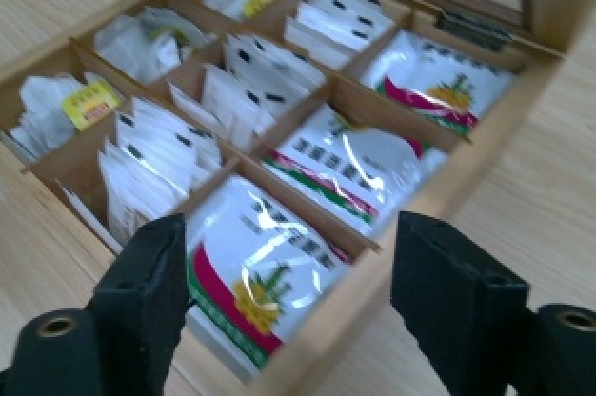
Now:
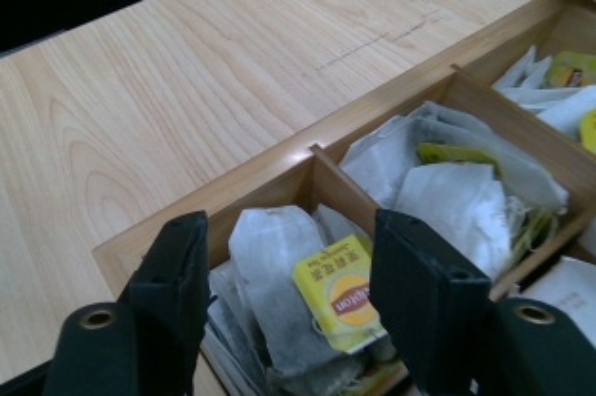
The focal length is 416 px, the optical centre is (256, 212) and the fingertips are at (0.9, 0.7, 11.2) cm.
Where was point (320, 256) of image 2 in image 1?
[78, 93]
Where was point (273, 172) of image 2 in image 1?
[44, 52]
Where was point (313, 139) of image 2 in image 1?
[71, 33]
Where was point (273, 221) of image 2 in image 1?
[52, 83]
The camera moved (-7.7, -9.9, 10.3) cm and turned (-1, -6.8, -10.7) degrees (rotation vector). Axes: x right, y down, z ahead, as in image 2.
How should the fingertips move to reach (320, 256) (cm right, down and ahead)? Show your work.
In image 1: (78, 93)
Lens distortion: small
With the camera's turn undone = (78, 93) rotated by (1, 6.8, 10.7) degrees = (157, 64)
Disparity in y = 64 - 256 = -192 px
Pixels from centre = 64 - 212 = -148 px
Depth = (focal length · move down - pixels from centre · move ahead) / disparity = (416 · (-9.9) - (-148) · 10.3) / (-192) = (-4118.4 - (-1524.4)) / (-192) = -2594 / (-192) = 13.5 cm
Right of the camera = (x - centre x) · depth / focal length = (320 - 256) · 13.5 / 416 = 2.1 cm
Down from the camera = (y - centre y) · depth / focal length = (256 - 212) · 13.5 / 416 = 1.4 cm
From the fingertips = (right, down, depth) - fingertips = (2.1, 1.4, 13.5) - (0.9, 0.7, 11.2) = (1.2, 0.7, 2.3) cm
Is that point where the fingertips would close? no
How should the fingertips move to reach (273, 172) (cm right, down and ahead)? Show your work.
In image 1: (44, 52)
Lens distortion: small
With the camera's turn undone = (44, 52) rotated by (1, 6.8, 10.7) degrees = (133, 21)
Disparity in y = 21 - 172 = -151 px
Pixels from centre = 21 - 212 = -191 px
Depth = (focal length · move down - pixels from centre · move ahead) / disparity = (416 · (-9.9) - (-191) · 10.3) / (-151) = (-4118.4 - (-1967.3)) / (-151) = -2151.1 / (-151) = 14.2 cm
Right of the camera = (x - centre x) · depth / focal length = (273 - 256) · 14.2 / 416 = 0.6 cm
Down from the camera = (y - centre y) · depth / focal length = (172 - 212) · 14.2 / 416 = -1.4 cm
From the fingertips = (right, down, depth) - fingertips = (0.6, -1.4, 14.2) - (0.9, 0.7, 11.2) = (-0.3, -2.1, 3.0) cm
Is that point where the fingertips would close? no
